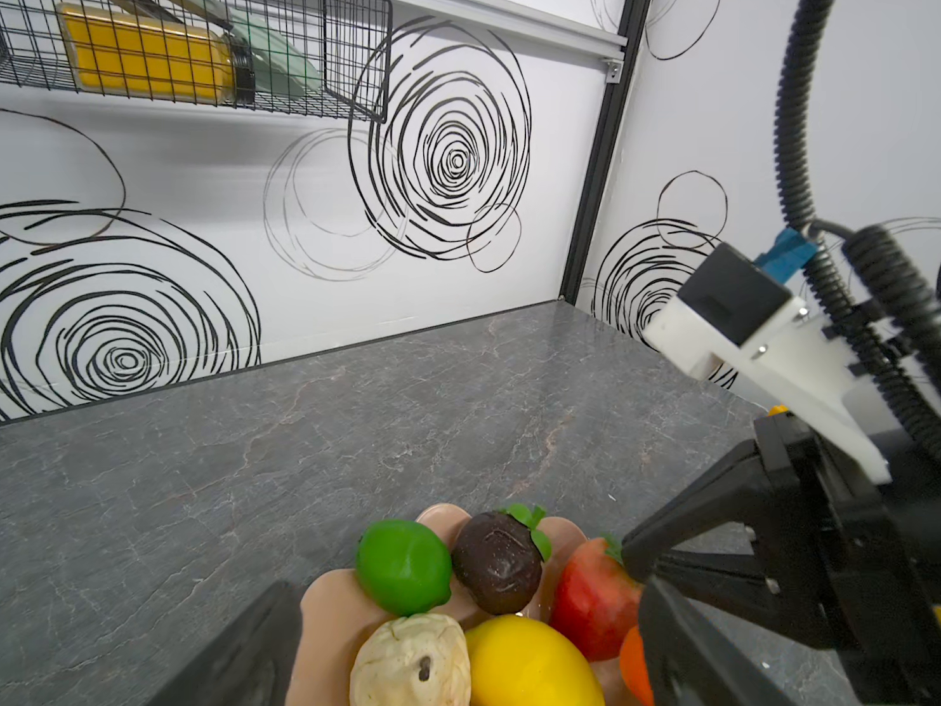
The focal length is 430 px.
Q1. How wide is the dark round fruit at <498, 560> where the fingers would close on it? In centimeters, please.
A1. 4.9cm

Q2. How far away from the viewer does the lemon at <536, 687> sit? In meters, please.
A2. 0.231m

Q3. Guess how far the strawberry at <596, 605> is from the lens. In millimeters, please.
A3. 255mm

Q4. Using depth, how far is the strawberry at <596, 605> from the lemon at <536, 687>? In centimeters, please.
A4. 5.4cm

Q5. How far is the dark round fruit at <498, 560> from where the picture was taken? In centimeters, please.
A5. 26.4cm

